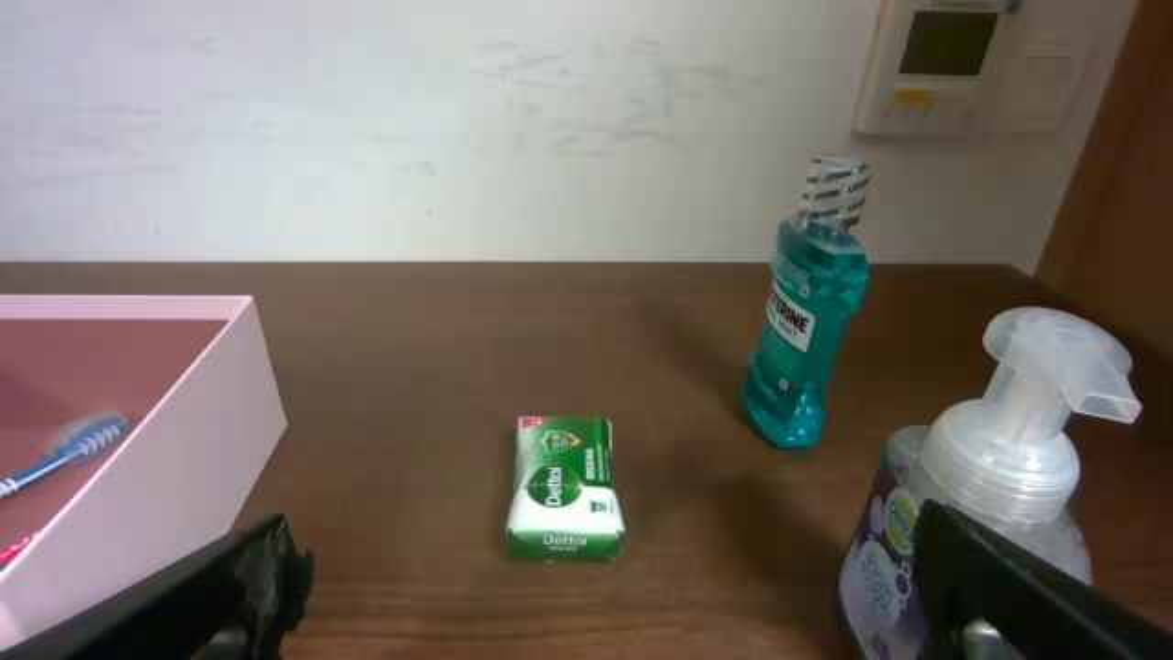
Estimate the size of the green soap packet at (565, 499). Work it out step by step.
True size ≈ 7.9 cm
Endpoints: (565, 418), (565, 560)
Apparent size = 560 - 418 = 142 px
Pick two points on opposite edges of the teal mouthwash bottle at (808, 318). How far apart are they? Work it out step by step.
True size ≈ 17.7 cm
Endpoints: (781, 447), (844, 156)
Apparent size = √((844 - 781)² + (447 - 156)²) = 298 px
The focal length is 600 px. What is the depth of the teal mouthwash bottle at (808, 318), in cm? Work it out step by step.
Distance = focal length × true size / apparent size = 600 × 17.7 / 298 = 35.6 cm
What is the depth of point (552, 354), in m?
0.471
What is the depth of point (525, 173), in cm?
58.5
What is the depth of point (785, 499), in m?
0.342
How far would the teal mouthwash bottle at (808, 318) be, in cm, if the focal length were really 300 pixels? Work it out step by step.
Distance = focal length × true size / apparent size = 300 × 17.7 / 298 = 17.8 cm
